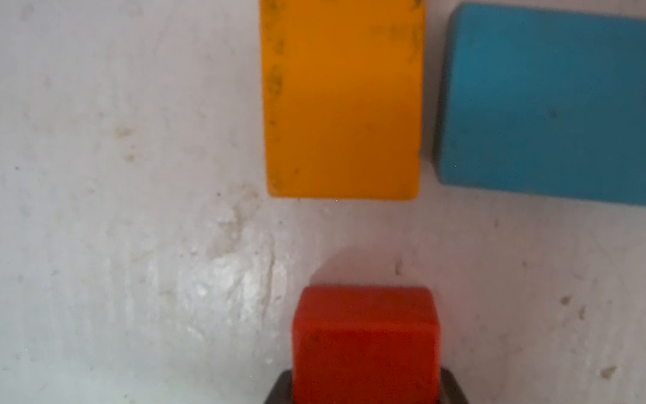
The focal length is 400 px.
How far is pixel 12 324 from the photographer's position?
11.4 cm

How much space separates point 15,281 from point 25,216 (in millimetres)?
17

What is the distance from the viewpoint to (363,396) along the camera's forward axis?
84 mm

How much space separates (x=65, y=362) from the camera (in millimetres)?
115

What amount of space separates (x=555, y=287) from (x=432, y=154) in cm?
4.1

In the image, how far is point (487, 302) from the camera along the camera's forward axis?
0.091 metres

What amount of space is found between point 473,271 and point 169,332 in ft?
0.246

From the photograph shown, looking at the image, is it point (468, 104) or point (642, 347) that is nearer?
point (468, 104)

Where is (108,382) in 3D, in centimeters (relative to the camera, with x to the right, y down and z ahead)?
(-5.3, 4.2, 11.5)

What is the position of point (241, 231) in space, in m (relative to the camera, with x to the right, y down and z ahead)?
(-0.018, 0.006, 0.096)

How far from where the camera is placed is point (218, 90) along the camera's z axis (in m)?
0.087

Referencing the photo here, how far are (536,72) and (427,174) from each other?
3.0 centimetres

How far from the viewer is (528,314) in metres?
0.090

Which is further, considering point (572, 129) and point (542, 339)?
point (542, 339)

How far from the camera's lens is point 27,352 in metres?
0.116

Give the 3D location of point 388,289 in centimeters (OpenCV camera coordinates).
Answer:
(1.5, 1.8, 9.3)

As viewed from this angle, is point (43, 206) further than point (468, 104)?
Yes

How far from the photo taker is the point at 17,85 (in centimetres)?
9.4

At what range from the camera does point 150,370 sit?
112 millimetres

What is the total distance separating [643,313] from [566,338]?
18 millimetres

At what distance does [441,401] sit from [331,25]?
0.249ft
